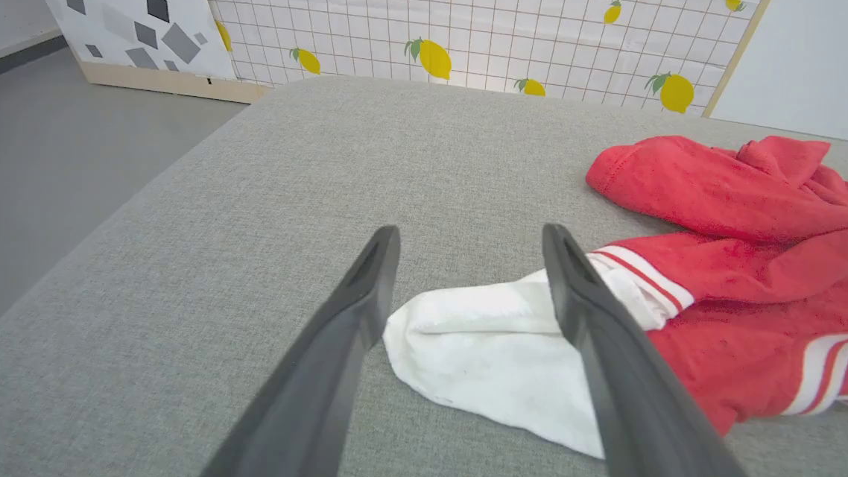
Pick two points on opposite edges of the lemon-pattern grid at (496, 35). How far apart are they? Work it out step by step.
Actual size ~ 122.7 cm
Edge pixels: (223, 35), (743, 35)
Apparent size = 743 - 223 = 520 px
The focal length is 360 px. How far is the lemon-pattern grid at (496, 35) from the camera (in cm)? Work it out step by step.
Depth = focal length * actual size / apparent size = 360 * 122.7 / 520 = 84.9 cm
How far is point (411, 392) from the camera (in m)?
0.163
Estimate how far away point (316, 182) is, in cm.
26.7
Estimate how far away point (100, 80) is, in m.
1.081
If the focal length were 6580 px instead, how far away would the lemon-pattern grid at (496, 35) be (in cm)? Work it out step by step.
Depth = focal length * actual size / apparent size = 6580 * 122.7 / 520 = 1552.6 cm
